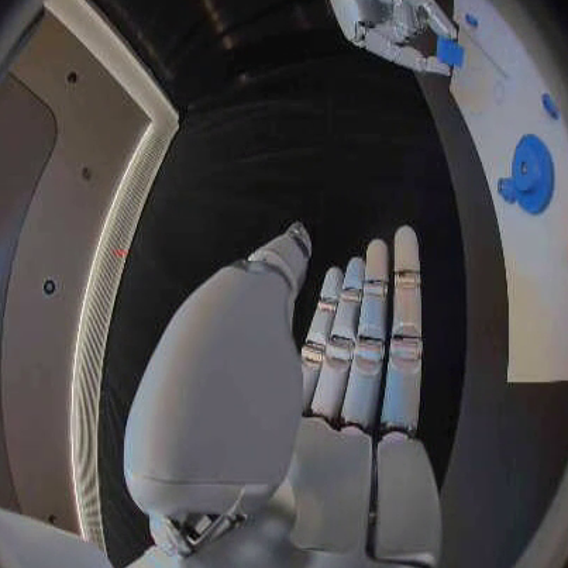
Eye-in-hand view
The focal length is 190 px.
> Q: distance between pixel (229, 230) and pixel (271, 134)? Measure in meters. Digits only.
0.479
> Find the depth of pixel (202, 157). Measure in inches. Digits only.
38.2
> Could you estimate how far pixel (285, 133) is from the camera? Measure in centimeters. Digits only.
83.4
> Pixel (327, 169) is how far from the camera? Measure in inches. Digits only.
27.3
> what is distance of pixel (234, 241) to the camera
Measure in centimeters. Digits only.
70.0
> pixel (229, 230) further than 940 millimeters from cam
Nope
